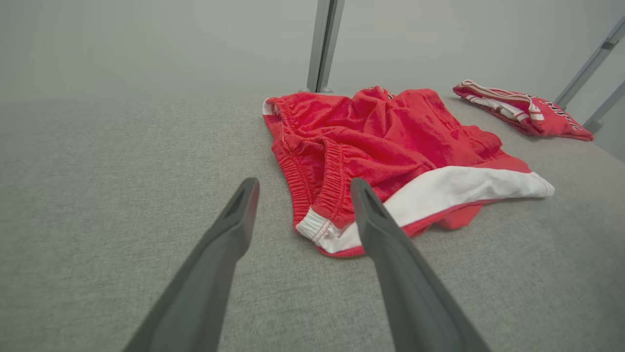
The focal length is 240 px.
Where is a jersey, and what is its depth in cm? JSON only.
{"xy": [522, 110], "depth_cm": 38.1}
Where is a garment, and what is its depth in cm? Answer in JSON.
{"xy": [391, 151], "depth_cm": 20.7}
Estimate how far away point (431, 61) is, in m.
0.72
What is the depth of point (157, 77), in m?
0.58
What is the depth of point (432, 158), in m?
0.25
